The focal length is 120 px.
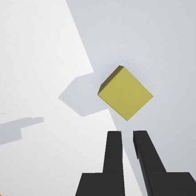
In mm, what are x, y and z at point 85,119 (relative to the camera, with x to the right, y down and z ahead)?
(-29, 50, 290)

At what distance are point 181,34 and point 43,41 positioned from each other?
269 millimetres

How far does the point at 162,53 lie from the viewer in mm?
232

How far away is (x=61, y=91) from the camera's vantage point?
0.28 meters

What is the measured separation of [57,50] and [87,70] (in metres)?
0.07

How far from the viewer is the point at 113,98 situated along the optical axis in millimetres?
181

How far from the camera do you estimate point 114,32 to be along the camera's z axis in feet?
0.76

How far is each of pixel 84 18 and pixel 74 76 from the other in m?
0.11

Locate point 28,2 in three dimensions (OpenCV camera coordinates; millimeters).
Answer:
(-120, -171, 233)

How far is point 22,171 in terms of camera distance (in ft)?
1.14

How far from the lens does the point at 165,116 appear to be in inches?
10.61

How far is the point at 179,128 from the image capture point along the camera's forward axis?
0.28 meters

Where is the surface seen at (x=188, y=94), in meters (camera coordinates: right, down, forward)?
(0.208, -0.007, 0.250)

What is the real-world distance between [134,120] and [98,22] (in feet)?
0.72

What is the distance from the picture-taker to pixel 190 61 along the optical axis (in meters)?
0.23

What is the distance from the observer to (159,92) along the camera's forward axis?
255 millimetres
